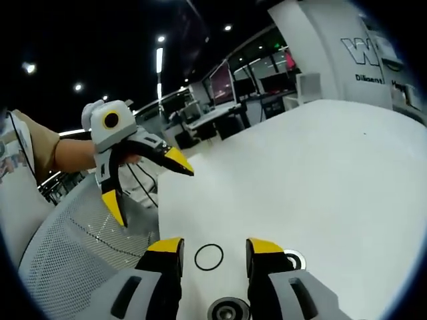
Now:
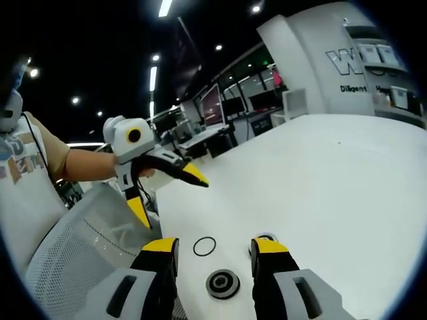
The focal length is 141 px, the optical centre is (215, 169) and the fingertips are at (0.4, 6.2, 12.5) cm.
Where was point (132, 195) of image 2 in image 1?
[108, 188]
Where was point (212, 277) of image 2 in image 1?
[215, 306]
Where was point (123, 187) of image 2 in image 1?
[100, 178]
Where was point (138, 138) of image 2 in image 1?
[116, 122]
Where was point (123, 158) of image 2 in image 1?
[102, 145]
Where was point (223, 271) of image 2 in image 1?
[230, 299]
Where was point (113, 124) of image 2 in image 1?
[91, 109]
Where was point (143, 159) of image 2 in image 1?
[124, 145]
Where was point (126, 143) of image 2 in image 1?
[103, 128]
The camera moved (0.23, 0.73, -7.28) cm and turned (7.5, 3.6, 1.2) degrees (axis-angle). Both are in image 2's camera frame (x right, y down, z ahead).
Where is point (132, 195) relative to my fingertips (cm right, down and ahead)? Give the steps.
Same point in image 1: (108, 188)
Lens distortion: too large to triangulate
Depth ~ 17.1 cm
Right of the camera ~ -11.6 cm
Down from the camera ~ 3.7 cm
From the fingertips = (right, down, depth) - fingertips = (-11.6, 3.7, 17.1) - (0.4, 6.2, 12.5) = (-12.0, -2.5, 4.6) cm
Would the fingertips close on that exact spot? no
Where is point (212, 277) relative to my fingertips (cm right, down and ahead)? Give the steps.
Same point in image 1: (215, 306)
Lens distortion: too large to triangulate
Depth ~ 14.5 cm
Right of the camera ~ -0.3 cm
Down from the camera ~ 14.1 cm
From the fingertips = (right, down, depth) - fingertips = (-0.3, 14.1, 14.5) - (0.4, 6.2, 12.5) = (-0.7, 7.9, 2.0) cm
Would the fingertips close on that exact spot? no
